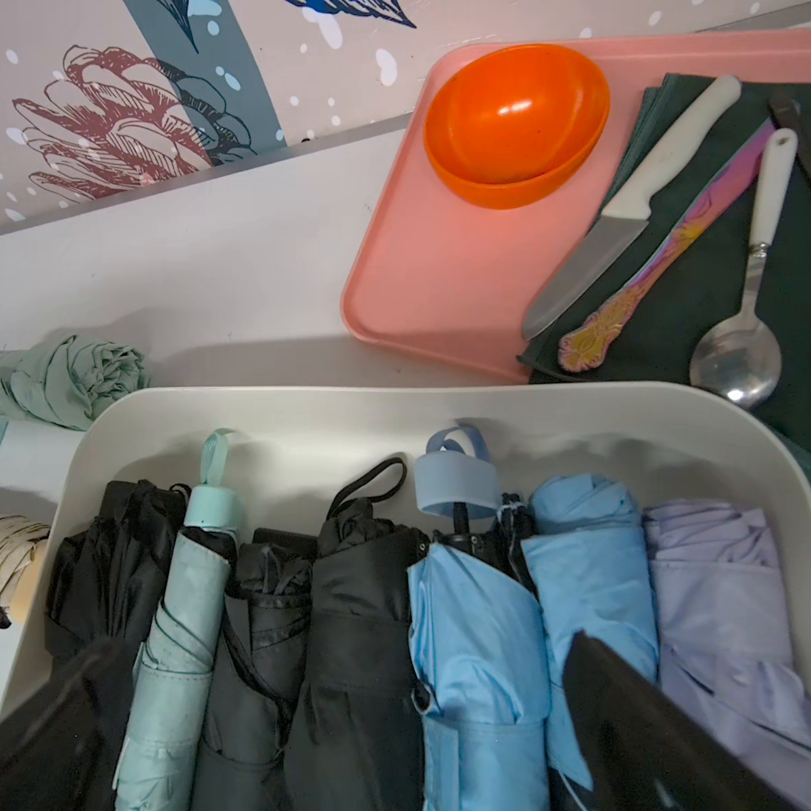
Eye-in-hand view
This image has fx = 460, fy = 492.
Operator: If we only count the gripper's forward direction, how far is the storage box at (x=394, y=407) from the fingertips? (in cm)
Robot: 16.1 centimetres
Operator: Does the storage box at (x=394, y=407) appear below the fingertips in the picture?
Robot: nope
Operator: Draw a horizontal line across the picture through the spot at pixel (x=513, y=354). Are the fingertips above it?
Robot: nope
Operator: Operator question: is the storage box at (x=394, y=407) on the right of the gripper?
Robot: yep
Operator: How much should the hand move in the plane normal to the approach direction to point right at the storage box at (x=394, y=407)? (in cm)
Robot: right 2.7 centimetres, down 2.8 centimetres
